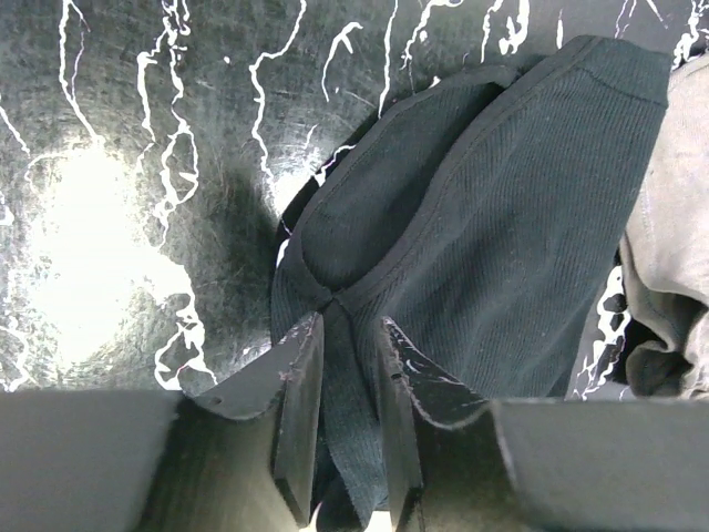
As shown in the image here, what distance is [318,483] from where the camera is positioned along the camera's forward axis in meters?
0.170

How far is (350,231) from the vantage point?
156 mm

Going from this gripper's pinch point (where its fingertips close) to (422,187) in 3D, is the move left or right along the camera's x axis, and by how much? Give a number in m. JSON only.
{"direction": "right", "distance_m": 0.027}

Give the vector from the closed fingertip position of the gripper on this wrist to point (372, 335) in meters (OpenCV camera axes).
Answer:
(0.008, 0.004, 0.009)

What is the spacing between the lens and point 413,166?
15.8 centimetres

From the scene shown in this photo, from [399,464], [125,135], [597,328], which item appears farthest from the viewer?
[597,328]

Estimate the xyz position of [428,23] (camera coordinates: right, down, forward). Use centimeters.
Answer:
(2.6, -8.9, 15.5)

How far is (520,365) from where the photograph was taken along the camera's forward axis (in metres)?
0.180

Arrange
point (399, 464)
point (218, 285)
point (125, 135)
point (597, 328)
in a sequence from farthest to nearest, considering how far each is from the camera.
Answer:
point (597, 328)
point (218, 285)
point (125, 135)
point (399, 464)

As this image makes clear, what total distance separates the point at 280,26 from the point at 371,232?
2.94 inches

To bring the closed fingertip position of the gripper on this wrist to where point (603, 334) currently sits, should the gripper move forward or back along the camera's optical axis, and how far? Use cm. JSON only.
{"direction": "forward", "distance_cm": 7.5}

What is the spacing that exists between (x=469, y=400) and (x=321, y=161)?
105 millimetres

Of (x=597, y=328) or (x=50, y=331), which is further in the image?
(x=597, y=328)

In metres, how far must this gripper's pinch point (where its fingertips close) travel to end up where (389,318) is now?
0.014

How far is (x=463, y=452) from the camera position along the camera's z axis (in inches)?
1.86

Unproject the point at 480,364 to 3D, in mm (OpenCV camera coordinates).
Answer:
(50, 38, 172)

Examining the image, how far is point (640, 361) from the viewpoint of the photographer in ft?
0.758

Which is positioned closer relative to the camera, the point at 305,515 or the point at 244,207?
the point at 305,515

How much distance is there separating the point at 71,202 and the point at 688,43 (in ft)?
0.857

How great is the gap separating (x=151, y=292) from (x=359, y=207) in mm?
78

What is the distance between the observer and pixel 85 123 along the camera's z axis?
0.427 feet

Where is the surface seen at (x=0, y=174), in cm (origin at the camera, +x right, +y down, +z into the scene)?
(-10.5, -2.8, 12.7)

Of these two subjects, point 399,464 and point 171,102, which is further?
point 171,102

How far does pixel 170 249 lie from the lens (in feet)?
0.482

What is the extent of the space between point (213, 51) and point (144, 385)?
11.7 cm

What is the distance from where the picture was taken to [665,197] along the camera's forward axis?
8.33 inches

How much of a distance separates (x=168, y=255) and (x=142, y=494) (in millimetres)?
129
